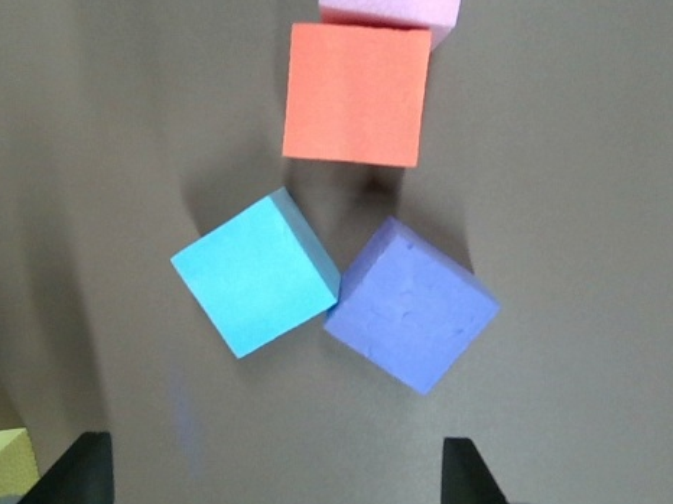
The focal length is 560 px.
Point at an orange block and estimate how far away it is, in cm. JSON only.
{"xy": [355, 90], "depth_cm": 25.1}
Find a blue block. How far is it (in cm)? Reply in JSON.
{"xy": [259, 273], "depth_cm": 27.1}
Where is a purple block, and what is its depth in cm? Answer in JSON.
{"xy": [413, 306], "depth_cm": 26.8}
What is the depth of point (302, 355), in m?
0.34
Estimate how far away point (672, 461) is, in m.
0.33
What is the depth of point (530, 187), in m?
0.31
